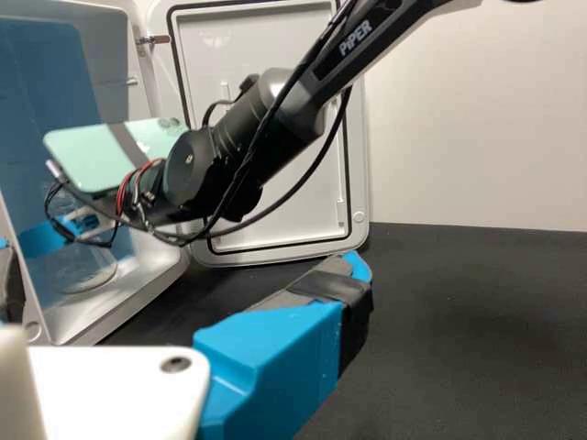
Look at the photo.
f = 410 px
The camera sees the spot at pixel <135, 333> at a depth of 47 cm.
The camera sees the spot at pixel <170, 284> at a depth of 56 cm.
The distance separating the spot at pixel <527, 95> and the spot at pixel <408, 157> is roughly 18 cm.
